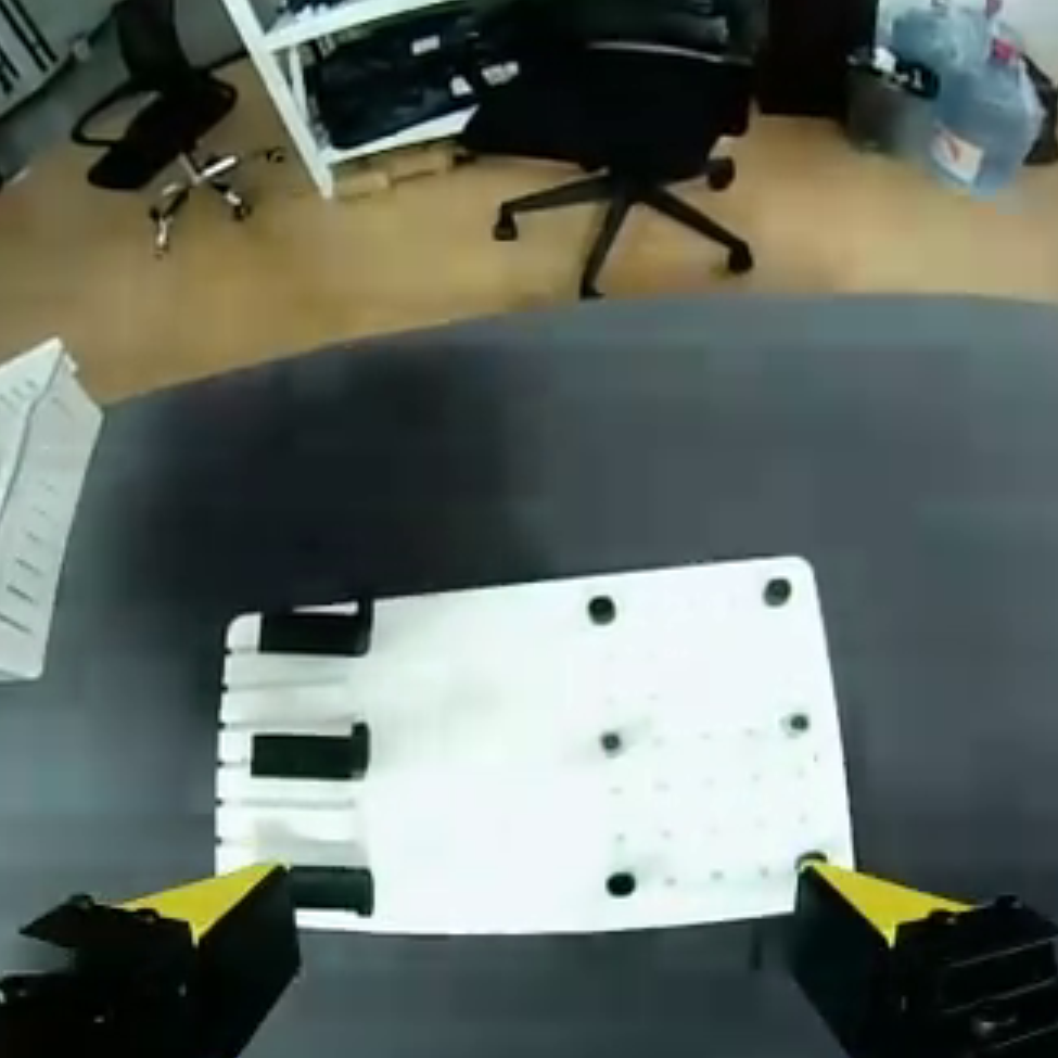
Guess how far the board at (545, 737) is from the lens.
30 centimetres
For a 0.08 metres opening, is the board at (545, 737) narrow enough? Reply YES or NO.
NO
